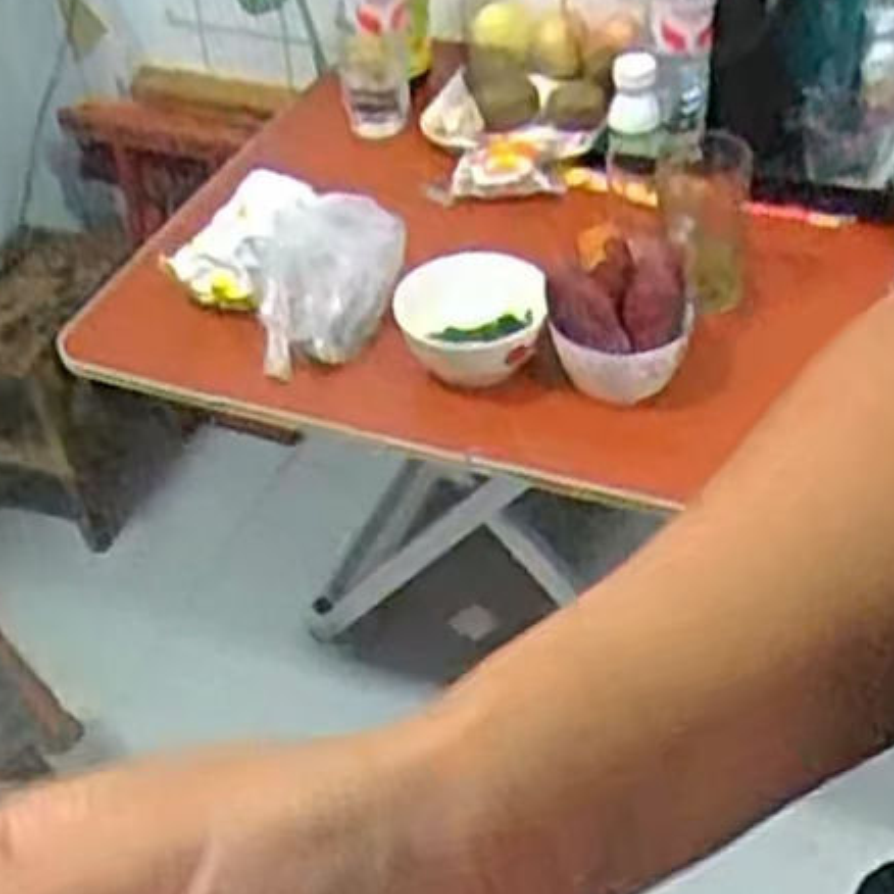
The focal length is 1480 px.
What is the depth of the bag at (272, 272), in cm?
133.3
